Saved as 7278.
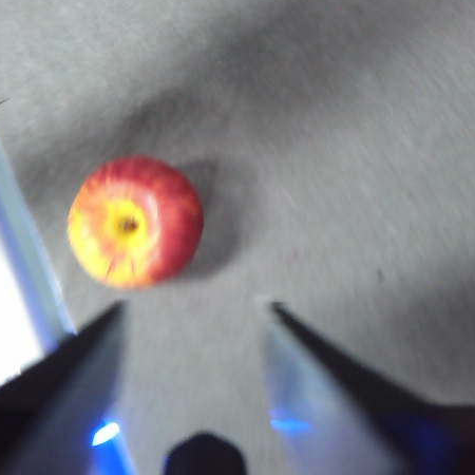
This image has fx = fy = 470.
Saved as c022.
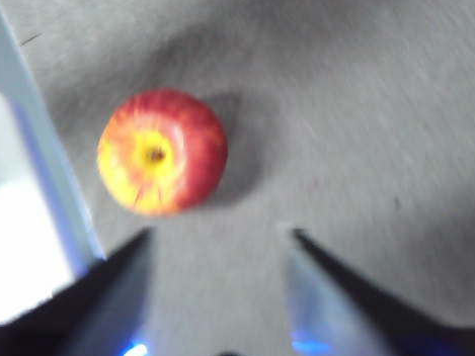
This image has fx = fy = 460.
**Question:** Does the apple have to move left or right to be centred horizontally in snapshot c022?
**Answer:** Right.

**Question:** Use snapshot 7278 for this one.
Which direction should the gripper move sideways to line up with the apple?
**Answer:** Left.

